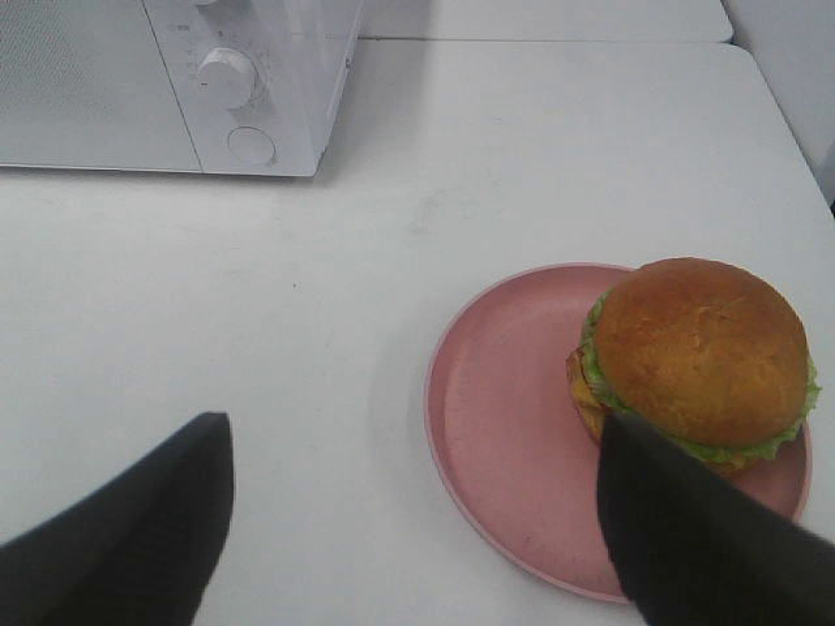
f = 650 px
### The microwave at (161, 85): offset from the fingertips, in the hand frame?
6.9 in left, 1.6 in up and 15.5 in forward

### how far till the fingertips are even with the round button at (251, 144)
16.1 in

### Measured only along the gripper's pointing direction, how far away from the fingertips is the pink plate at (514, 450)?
8.3 in

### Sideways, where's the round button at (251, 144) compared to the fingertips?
4.7 in left

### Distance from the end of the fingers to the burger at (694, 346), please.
8.3 in

